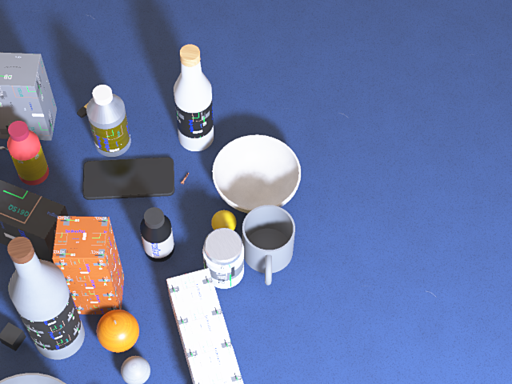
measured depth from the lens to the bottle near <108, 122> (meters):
1.53
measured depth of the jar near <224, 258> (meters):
1.41
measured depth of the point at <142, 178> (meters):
1.58
